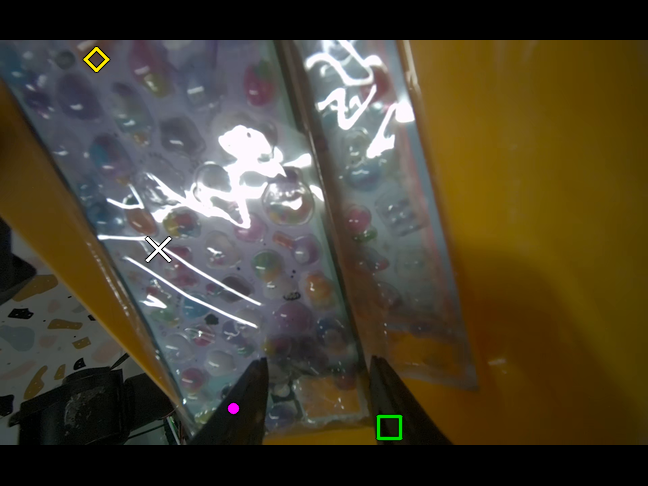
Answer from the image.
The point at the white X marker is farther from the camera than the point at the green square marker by 2.5 centimetres.
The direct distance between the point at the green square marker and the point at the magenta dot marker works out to 4.8 centimetres.
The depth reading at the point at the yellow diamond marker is 6.6 centimetres.
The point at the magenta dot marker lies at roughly 6.7 centimetres from the camera.
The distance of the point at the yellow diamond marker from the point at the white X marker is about 6.0 centimetres.
